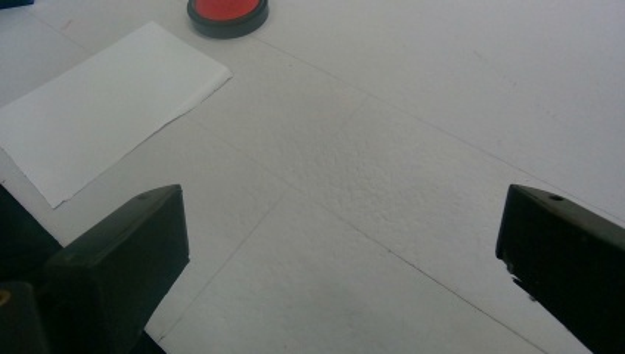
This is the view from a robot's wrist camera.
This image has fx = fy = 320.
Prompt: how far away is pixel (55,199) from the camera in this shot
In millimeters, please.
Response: It's about 197 mm away.

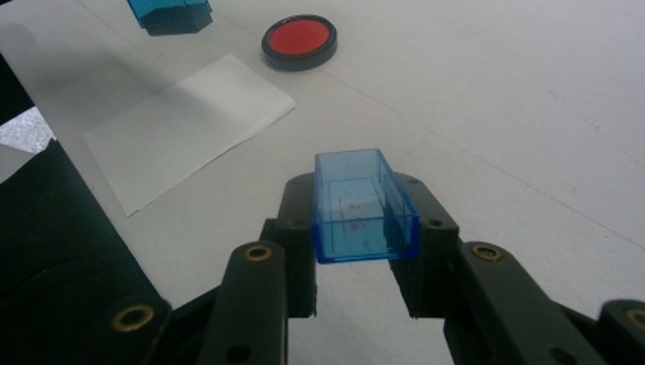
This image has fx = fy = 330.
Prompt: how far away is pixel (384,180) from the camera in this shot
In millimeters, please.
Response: It's about 108 mm away.

